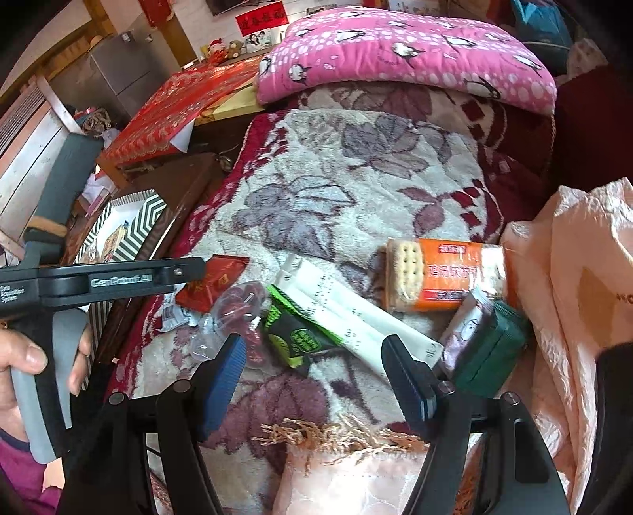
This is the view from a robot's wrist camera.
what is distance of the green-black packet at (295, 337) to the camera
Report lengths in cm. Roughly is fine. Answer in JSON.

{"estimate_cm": 15}

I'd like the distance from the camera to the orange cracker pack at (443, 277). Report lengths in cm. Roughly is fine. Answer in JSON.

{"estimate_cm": 17}

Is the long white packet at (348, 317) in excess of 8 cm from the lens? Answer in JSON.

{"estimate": true}

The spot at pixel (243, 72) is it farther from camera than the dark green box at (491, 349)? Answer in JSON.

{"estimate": true}

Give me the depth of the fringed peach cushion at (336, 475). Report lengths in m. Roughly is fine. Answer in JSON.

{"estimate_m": 0.12}

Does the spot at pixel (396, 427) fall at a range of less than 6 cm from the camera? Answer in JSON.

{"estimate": false}

